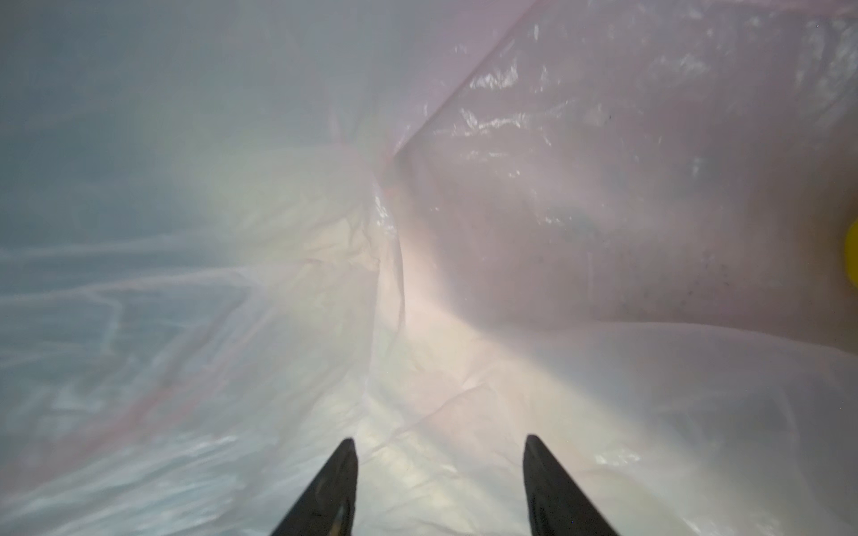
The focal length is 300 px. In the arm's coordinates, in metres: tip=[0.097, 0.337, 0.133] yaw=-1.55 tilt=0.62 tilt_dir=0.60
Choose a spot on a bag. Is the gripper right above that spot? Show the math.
Bag: pixel (603, 209)
Spot straight below the gripper: (497, 363)
Gap right in the picture: about 0.065 m
Gap up in the picture: about 0.094 m
Picture right, in the arm's axes = (cos(yaw), sin(yaw)) = (cos(-1.55), sin(-1.55)) = (0.021, -1.000)
Picture up, in the arm's axes = (-sin(yaw), cos(yaw)) = (1.000, 0.021)
Move = gap right * picture right + gap up * picture up = 0.065 * (0.021, -1.000) + 0.094 * (1.000, 0.021) = (0.095, -0.063) m
Target = tip + move = (0.097, 0.337) + (0.095, -0.063) = (0.192, 0.274) m
Distance to move = sqrt(0.095^2 + (-0.063)^2) = 0.114 m
Lined up (within 0.02 m)? 0.114 >= 0.02, so no
